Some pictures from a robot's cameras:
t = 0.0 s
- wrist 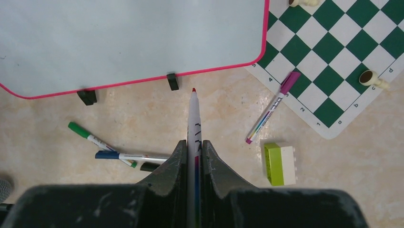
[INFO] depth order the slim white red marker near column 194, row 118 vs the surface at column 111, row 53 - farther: the surface at column 111, row 53
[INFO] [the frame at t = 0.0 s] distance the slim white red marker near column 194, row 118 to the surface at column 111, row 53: 207mm
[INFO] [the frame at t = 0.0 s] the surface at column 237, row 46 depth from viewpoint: 291mm
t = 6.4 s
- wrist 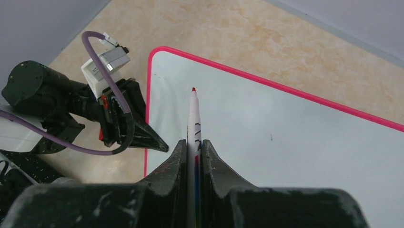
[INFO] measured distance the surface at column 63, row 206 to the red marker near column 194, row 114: 127mm
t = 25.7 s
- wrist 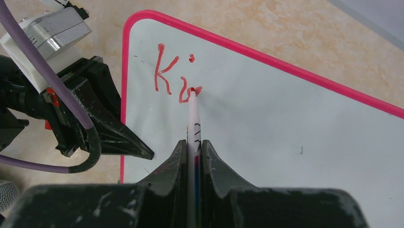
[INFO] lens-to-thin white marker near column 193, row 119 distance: 157mm
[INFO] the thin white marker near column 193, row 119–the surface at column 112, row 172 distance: 281mm
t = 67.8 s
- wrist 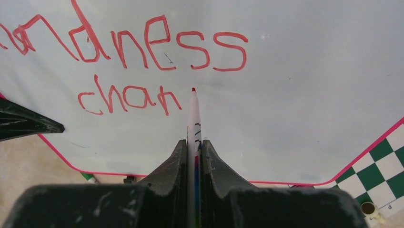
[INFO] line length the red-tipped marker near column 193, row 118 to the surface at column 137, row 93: 75mm
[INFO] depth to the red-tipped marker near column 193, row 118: 154mm
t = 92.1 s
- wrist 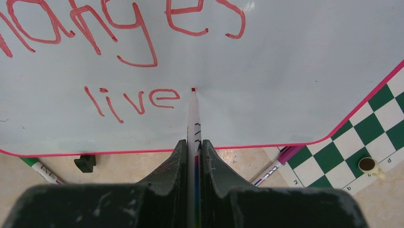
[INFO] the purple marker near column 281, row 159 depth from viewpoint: 298mm
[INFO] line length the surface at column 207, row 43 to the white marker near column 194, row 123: 58mm
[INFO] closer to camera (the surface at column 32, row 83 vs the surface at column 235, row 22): the surface at column 235, row 22
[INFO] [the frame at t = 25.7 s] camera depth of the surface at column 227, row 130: 221mm
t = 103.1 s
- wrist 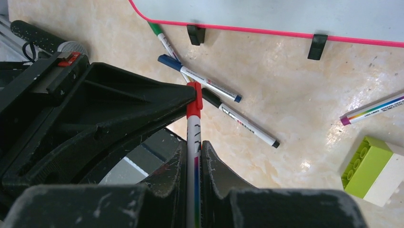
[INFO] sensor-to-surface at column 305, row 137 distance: 272mm
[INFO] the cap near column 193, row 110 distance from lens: 159mm
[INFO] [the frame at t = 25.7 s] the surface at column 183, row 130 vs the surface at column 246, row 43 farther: the surface at column 246, row 43
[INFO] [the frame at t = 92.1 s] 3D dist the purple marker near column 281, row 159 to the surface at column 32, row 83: 300mm
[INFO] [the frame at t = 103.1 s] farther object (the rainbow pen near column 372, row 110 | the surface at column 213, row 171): the rainbow pen near column 372, row 110
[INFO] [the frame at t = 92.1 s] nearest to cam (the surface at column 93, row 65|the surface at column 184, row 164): the surface at column 184, row 164
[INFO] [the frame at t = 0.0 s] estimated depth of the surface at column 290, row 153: 325mm
